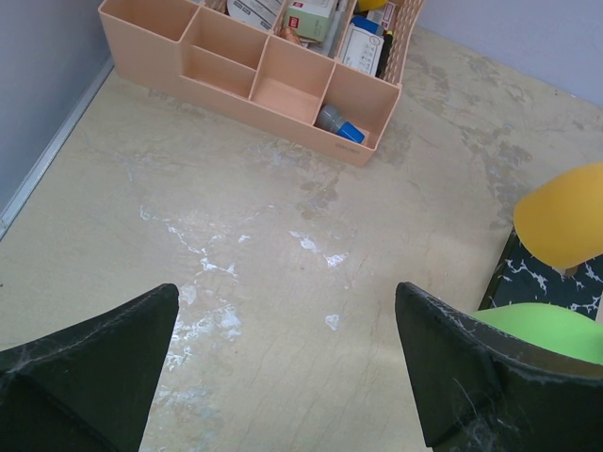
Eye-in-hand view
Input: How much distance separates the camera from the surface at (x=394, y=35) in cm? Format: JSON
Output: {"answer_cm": 53.4}
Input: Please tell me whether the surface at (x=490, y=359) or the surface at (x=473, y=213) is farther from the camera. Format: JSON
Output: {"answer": "surface at (x=473, y=213)"}
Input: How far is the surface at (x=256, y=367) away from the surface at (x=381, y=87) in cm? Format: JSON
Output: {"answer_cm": 34.1}
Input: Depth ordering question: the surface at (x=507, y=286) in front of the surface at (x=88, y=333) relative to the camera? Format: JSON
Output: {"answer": false}
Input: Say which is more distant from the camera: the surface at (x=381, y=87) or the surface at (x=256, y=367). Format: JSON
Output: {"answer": "surface at (x=381, y=87)"}
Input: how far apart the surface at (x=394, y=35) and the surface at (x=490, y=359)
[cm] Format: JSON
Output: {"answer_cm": 56.1}
